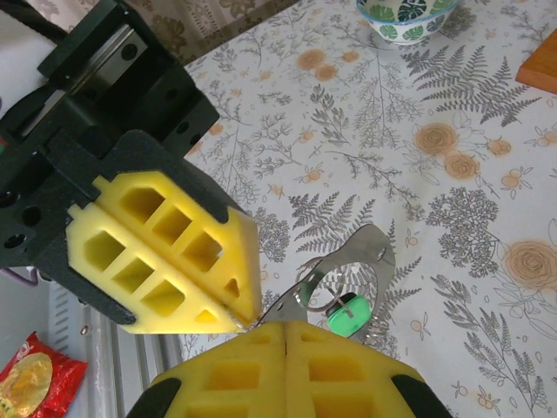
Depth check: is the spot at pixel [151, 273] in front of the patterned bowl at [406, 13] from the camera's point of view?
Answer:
Yes
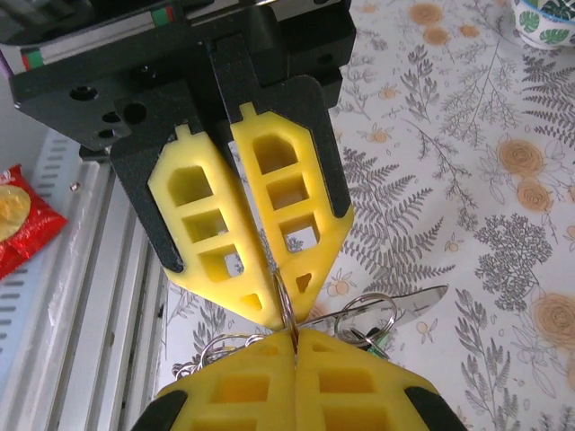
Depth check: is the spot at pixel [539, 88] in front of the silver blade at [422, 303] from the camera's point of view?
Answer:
No
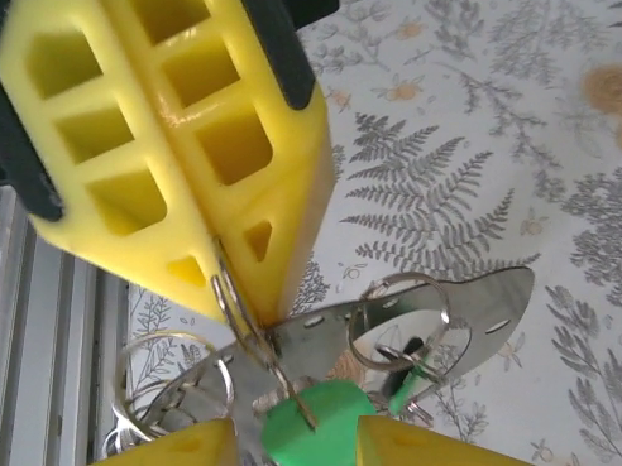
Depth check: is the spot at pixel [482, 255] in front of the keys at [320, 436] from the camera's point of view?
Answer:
No
